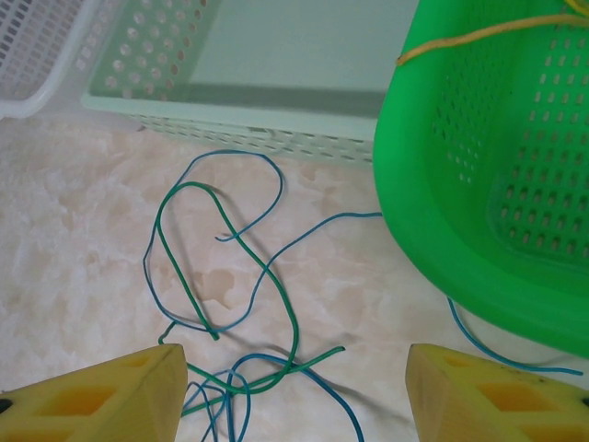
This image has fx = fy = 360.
Q: Could you tell me how far apart point [437, 329] and point [32, 297] really are, in centimeters?
A: roughly 38.2 centimetres
Q: how far between point [491, 79] and point [86, 193]
Answer in centimeters.
A: roughly 37.1 centimetres
Q: Who's farther from the camera here, point [32, 297] or point [437, 329]?
A: point [32, 297]
Q: How far is point [515, 256] away from point [119, 363], in centimeters?
A: roughly 19.0 centimetres
